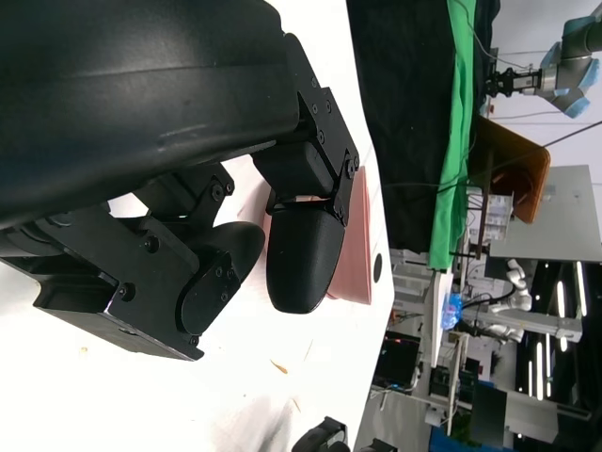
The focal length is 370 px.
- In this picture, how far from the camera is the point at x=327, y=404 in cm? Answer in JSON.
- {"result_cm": 53}
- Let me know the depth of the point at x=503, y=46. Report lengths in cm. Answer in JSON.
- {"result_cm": 165}
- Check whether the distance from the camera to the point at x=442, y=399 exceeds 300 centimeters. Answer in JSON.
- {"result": true}
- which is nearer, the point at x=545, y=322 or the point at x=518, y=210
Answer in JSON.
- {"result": "point at x=518, y=210"}
